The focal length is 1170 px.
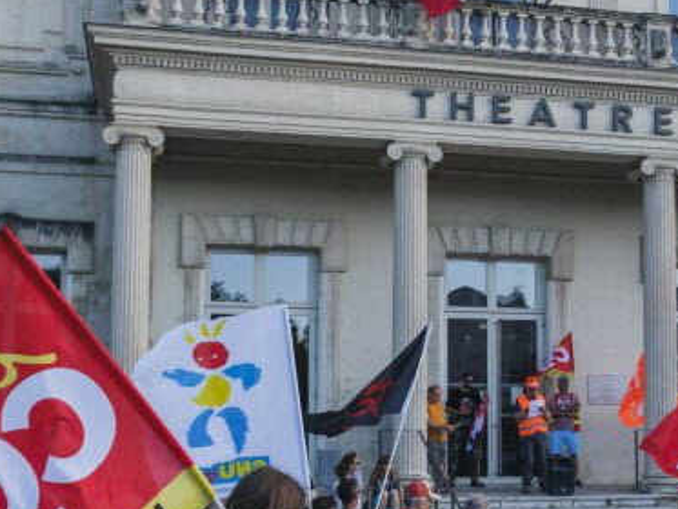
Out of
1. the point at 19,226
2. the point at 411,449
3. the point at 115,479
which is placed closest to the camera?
the point at 115,479

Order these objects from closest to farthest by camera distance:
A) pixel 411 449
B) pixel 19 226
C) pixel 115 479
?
1. pixel 115 479
2. pixel 411 449
3. pixel 19 226

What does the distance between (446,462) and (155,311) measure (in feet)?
15.0

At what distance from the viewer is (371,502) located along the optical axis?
11.1m

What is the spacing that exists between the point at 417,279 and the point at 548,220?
360 centimetres

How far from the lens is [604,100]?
15349 millimetres

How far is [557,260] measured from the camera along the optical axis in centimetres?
1730

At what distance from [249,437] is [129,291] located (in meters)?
7.72

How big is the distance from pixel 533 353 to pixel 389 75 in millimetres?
5036

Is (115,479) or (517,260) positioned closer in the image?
(115,479)

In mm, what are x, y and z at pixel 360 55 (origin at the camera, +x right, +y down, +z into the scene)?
(280, -2465, 14730)

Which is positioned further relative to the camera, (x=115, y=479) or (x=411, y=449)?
(x=411, y=449)

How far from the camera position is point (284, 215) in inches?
663

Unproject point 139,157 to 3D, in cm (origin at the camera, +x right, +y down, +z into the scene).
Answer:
(-240, -116, 1448)

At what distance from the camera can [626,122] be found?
1531 cm

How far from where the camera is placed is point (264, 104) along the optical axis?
14.7m

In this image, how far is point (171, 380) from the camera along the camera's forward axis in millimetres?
7214

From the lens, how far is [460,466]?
55.0 ft

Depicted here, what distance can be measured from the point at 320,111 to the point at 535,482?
588 centimetres

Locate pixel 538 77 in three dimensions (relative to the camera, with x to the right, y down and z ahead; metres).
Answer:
(2.58, -2.29, 15.09)

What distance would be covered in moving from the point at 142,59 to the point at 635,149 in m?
6.38

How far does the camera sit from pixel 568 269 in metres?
17.3
